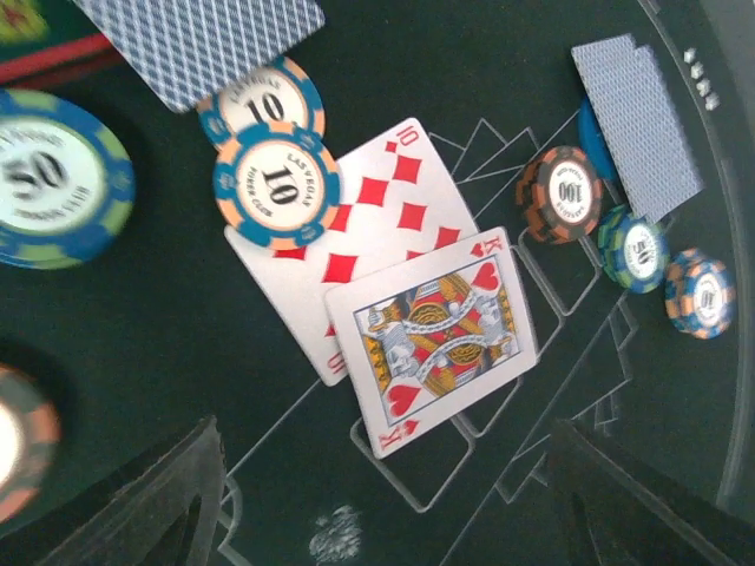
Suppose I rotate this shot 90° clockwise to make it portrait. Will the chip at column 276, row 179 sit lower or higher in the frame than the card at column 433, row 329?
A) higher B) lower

A

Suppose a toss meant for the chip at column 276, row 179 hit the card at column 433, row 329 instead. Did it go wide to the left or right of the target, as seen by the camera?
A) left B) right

B

